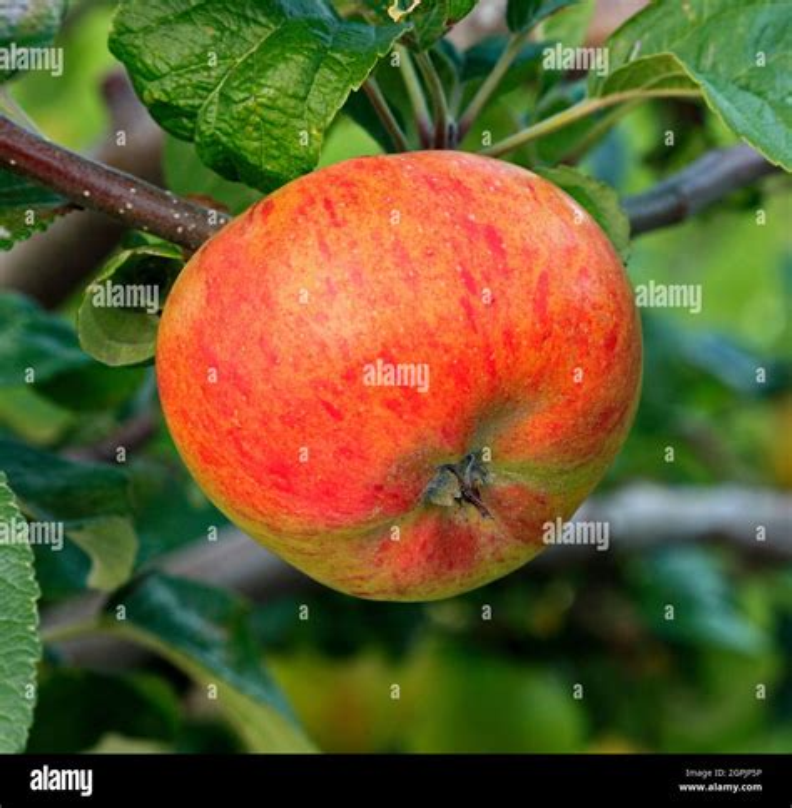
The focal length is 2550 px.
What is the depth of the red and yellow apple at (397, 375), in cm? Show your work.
Edges: (156, 375), (640, 375)
True size ≈ 7.0 cm
Apparent size = 640 - 156 = 484 px
Depth = focal length * true size / apparent size = 2550 * 7.0 / 484 = 36.9 cm
